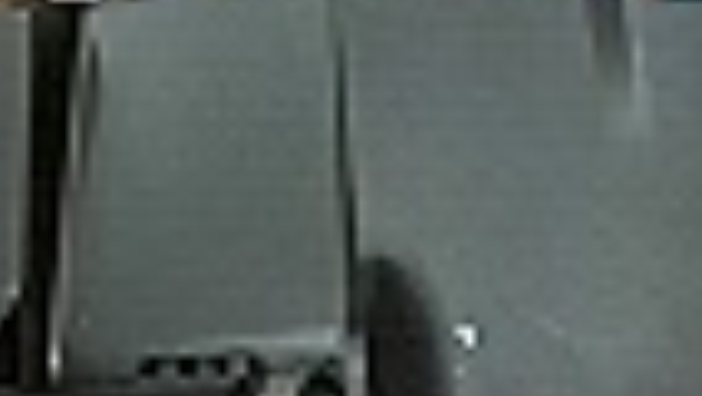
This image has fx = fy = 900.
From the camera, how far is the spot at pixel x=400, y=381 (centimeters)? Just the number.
39.7

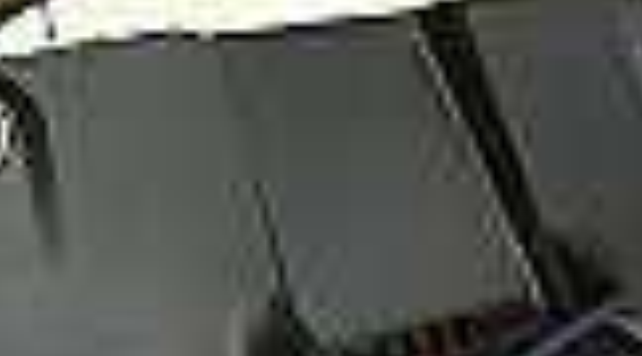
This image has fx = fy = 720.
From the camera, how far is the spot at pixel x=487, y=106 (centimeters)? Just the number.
55.5

